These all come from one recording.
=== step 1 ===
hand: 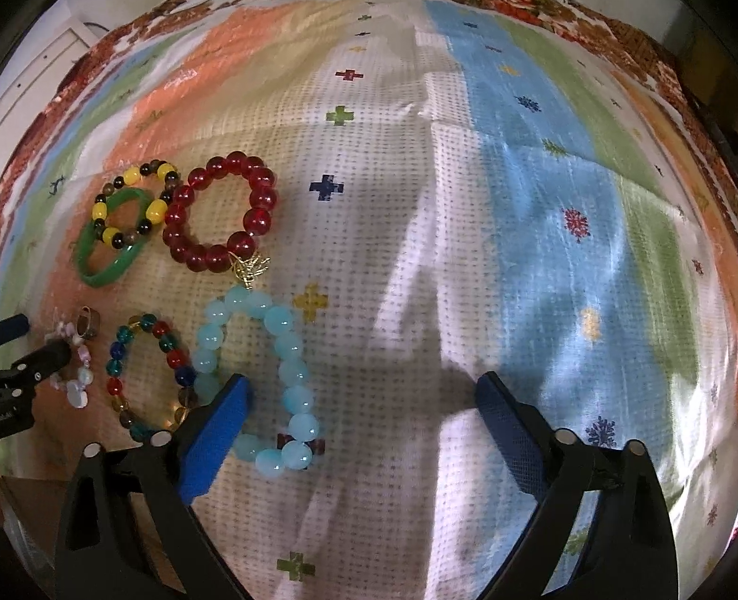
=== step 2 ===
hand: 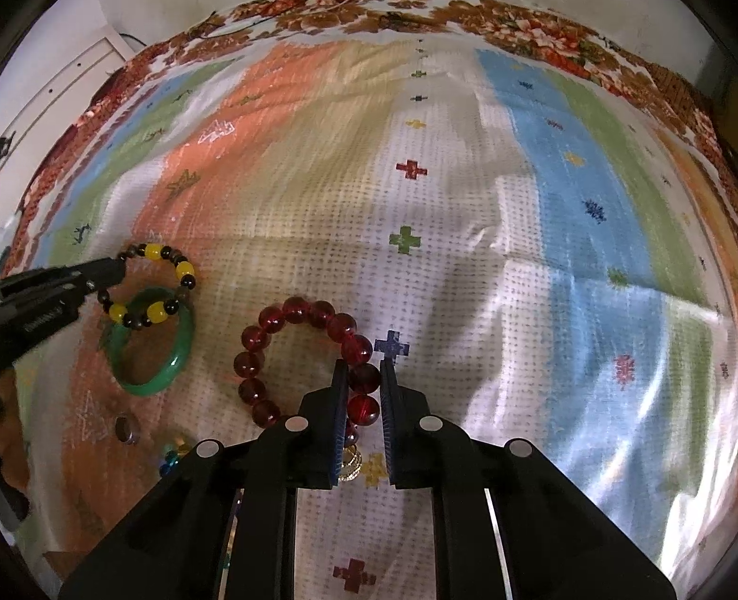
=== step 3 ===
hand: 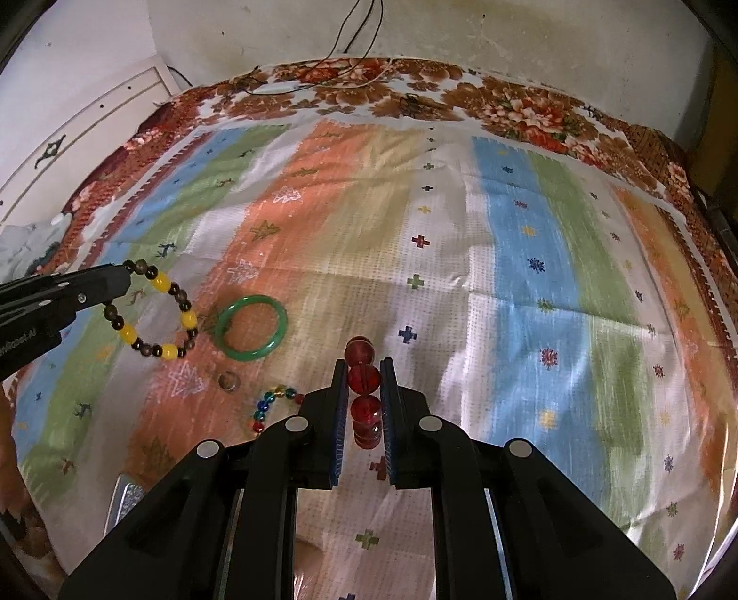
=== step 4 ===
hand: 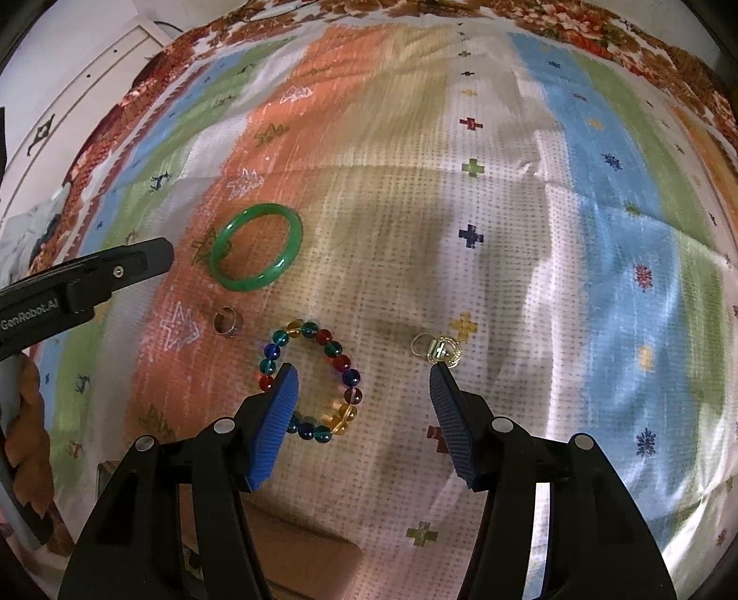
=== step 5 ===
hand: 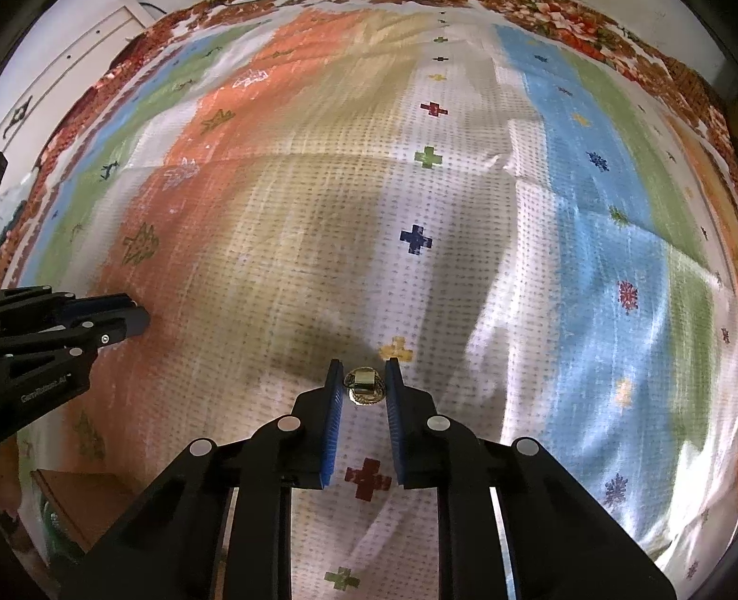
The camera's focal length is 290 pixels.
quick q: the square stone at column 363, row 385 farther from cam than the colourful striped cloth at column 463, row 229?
no
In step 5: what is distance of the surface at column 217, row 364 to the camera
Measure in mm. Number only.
129
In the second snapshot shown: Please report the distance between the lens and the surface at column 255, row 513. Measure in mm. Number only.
45
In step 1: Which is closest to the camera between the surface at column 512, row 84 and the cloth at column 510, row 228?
cloth at column 510, row 228
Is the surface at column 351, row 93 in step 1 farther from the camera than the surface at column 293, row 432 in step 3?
yes
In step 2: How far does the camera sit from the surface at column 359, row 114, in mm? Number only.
209
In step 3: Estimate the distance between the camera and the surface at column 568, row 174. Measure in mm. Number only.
431
